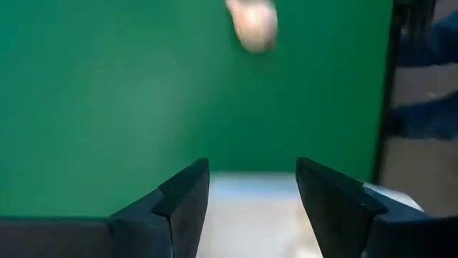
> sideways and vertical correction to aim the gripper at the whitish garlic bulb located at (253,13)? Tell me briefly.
Translate 1.0 centimeters to the right and 8.5 centimeters up.
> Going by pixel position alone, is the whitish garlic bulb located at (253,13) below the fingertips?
No.
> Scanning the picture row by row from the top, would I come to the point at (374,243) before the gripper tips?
No.
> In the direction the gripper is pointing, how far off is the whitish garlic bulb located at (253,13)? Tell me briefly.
Around 14.2 centimeters to go.
